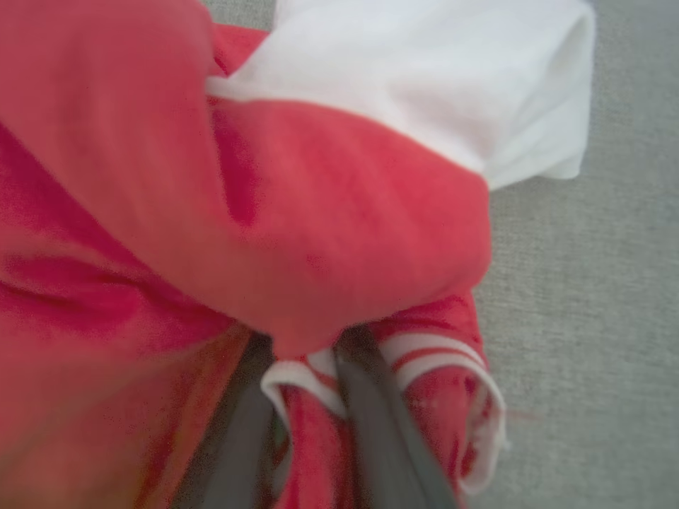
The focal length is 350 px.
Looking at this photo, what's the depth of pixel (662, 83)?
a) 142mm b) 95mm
a)
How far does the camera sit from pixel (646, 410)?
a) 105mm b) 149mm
a)
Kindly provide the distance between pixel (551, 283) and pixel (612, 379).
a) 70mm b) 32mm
b)
